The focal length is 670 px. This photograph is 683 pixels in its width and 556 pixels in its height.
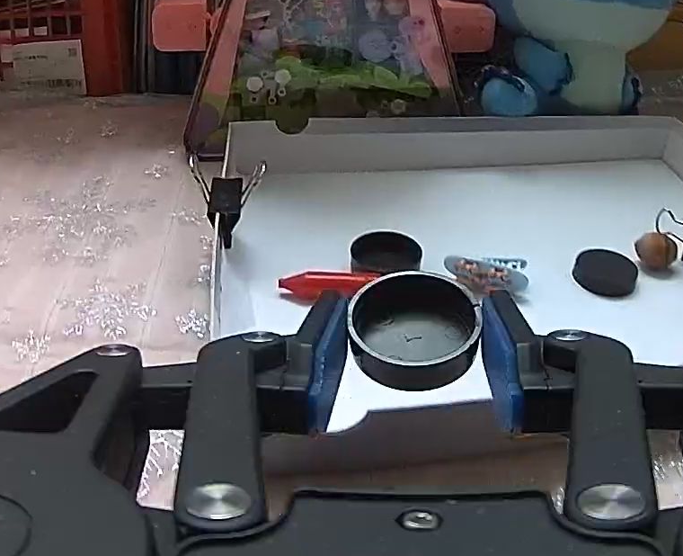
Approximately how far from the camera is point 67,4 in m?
0.43

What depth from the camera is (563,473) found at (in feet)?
0.75

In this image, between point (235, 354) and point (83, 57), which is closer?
point (235, 354)

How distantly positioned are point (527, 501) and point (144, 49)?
0.49 metres

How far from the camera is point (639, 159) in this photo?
425mm

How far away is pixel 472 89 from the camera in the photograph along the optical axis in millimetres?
437

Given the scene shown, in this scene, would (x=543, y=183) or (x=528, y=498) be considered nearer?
(x=528, y=498)

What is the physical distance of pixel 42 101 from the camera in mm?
460

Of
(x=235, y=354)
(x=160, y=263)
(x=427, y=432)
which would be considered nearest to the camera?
(x=235, y=354)

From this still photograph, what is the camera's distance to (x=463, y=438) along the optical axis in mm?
224

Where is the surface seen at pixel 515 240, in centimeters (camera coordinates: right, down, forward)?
(9.2, -1.9, 34.9)

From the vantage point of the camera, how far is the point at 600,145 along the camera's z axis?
0.42m

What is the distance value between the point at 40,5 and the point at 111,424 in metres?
0.46

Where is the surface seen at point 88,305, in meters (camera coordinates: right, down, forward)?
(-0.115, 0.016, 0.292)

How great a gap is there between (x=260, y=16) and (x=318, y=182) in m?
0.11

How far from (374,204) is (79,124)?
220 mm

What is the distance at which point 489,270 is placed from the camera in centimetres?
30.2

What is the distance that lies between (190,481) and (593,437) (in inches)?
1.82

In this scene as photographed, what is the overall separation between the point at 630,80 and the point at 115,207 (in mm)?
345

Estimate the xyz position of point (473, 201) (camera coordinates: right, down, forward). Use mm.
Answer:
(76, -44, 381)

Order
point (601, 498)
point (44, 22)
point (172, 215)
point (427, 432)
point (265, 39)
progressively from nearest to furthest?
point (601, 498), point (427, 432), point (172, 215), point (265, 39), point (44, 22)

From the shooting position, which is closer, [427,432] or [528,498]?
[528,498]

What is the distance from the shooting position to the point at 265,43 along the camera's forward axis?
0.40 metres
